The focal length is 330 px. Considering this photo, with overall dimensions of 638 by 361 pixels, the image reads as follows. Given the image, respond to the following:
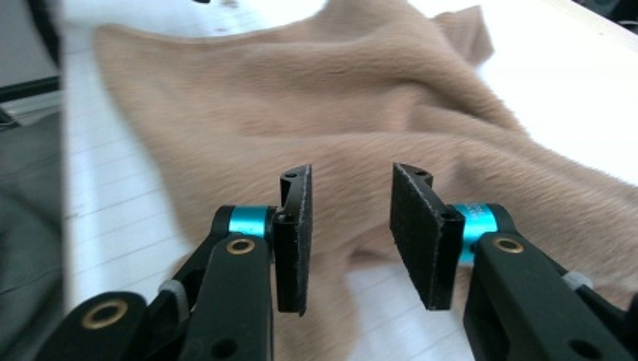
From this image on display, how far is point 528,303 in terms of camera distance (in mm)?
55

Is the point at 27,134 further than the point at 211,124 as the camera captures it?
Yes

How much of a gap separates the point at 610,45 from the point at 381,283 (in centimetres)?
34.9

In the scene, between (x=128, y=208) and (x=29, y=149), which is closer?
(x=128, y=208)

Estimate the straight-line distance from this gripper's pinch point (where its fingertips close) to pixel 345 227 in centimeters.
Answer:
6.4

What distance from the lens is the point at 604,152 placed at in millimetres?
242

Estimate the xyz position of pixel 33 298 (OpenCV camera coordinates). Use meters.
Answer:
(-0.218, 0.090, 0.249)

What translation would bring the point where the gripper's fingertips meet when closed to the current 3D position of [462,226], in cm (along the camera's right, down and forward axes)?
(2.5, 0.2, -3.6)

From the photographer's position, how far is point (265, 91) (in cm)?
25.6

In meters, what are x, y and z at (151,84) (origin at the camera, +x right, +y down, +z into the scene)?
(-0.134, -0.078, 0.262)

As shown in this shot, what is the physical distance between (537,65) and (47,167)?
1.579 ft

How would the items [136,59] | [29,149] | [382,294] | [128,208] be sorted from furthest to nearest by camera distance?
[29,149], [136,59], [128,208], [382,294]

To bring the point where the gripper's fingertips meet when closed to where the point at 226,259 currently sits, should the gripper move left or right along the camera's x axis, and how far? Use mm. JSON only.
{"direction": "left", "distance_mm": 28}

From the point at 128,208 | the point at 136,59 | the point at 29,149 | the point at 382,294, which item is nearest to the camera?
the point at 382,294

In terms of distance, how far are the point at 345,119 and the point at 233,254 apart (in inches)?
7.24

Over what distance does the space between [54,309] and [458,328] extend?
0.289 meters

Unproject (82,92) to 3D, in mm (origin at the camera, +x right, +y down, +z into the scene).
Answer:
(-200, -75, 275)

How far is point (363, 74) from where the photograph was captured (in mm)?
237

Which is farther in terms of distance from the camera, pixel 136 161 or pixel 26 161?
pixel 26 161

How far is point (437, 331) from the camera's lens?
6.59 inches

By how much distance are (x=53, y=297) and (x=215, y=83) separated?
0.693 feet

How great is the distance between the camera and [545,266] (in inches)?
2.49

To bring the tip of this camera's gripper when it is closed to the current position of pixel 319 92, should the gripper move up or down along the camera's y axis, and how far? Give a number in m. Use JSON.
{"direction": "up", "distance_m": 0.076}

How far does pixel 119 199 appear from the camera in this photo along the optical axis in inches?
8.35

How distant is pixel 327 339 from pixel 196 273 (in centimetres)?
11.0

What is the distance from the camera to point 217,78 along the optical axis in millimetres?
266

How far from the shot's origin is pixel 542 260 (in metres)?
0.065
